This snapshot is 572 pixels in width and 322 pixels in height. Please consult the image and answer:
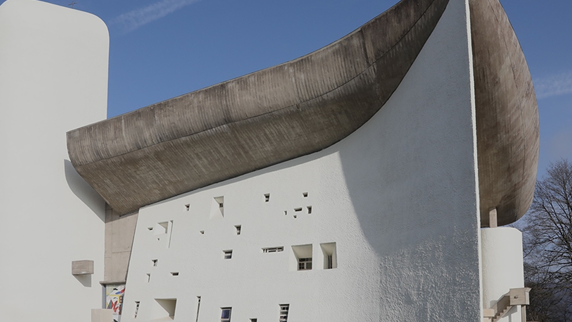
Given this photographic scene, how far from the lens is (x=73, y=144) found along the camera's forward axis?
20.5m

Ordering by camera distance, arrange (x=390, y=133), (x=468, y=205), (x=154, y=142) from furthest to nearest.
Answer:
(x=154, y=142) → (x=390, y=133) → (x=468, y=205)

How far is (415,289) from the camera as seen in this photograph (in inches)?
535

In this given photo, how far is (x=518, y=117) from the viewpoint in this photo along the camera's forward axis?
651 inches

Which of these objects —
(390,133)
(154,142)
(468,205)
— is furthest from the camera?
(154,142)

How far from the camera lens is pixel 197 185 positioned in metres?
20.1

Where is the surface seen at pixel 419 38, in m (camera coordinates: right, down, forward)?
(3.19, -2.94, 14.03)

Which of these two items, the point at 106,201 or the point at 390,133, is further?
the point at 106,201

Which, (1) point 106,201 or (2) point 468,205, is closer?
(2) point 468,205

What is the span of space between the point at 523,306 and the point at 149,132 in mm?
13848

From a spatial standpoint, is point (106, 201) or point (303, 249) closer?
point (303, 249)

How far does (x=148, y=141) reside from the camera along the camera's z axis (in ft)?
63.0

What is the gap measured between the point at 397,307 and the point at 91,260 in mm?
12535

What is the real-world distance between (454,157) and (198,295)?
9.74 m

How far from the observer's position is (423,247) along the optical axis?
13.6 meters

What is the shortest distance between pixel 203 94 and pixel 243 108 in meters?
1.51

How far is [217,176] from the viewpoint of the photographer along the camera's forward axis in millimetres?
19542

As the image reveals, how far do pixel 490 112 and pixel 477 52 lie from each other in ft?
7.73

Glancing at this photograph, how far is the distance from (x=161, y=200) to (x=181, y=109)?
4355mm

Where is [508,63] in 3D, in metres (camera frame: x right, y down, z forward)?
(5.48, -2.40, 14.55)

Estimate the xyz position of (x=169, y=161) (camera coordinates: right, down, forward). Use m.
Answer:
(-3.88, 0.00, 19.50)

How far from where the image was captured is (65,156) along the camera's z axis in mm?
21554

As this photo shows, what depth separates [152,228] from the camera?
69.0ft
